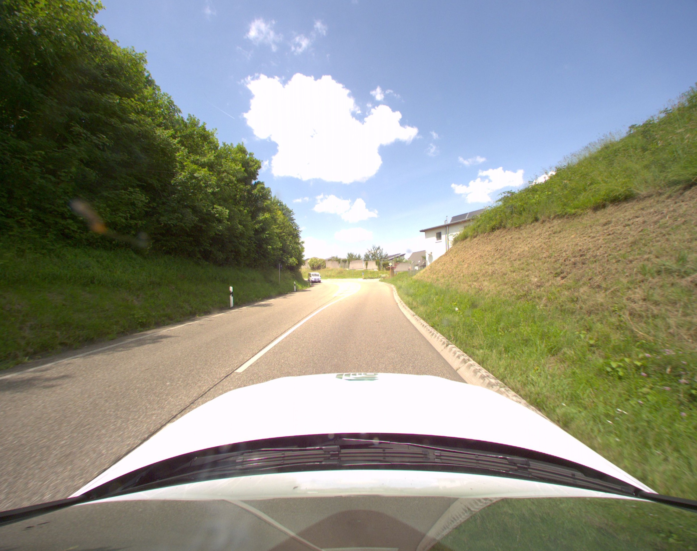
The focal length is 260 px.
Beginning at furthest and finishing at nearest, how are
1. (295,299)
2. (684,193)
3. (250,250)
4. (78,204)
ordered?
(250,250) → (295,299) → (78,204) → (684,193)

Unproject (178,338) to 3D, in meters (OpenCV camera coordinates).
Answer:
(-4.25, 1.56, 6.34)

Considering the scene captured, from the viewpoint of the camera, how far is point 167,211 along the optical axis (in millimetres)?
12522

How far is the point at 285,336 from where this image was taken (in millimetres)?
6531

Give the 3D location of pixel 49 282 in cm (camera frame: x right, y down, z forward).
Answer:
(-799, 21, 686)

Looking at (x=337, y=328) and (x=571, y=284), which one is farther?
(x=337, y=328)

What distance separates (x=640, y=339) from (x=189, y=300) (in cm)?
1348

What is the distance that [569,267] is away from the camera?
611 centimetres

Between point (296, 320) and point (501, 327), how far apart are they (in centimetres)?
616

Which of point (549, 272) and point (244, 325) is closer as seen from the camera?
point (549, 272)

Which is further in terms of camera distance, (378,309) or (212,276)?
(212,276)

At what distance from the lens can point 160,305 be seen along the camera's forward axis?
957cm

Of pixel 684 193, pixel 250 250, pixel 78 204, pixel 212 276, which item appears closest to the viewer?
pixel 684 193

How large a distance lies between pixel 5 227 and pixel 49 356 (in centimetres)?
604

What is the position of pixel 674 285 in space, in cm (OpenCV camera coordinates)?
(450, 16, 365)

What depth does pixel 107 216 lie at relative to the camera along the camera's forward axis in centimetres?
964

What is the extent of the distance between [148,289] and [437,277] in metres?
14.3

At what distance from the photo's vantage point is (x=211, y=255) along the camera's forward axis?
16757mm

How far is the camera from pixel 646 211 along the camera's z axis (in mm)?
5872

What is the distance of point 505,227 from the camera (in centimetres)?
1311

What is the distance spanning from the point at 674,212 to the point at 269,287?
22301 millimetres

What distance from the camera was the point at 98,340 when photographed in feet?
22.1

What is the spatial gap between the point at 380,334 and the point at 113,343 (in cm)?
632
